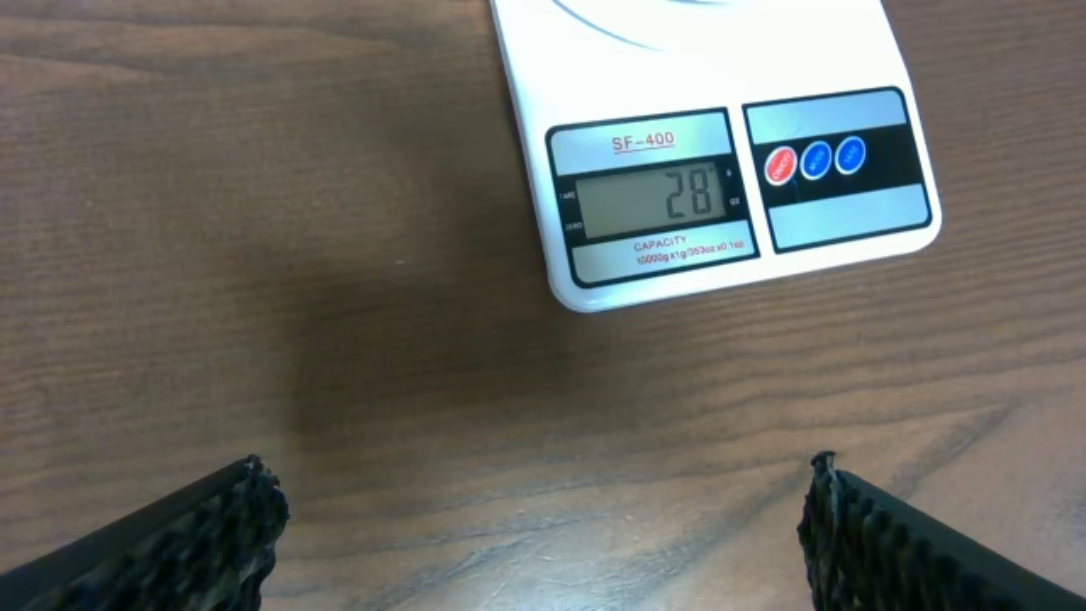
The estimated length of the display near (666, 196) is fifty-one millimetres.
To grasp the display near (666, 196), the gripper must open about nineteen millimetres.
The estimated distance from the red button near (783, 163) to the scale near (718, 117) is twenty-nine millimetres.
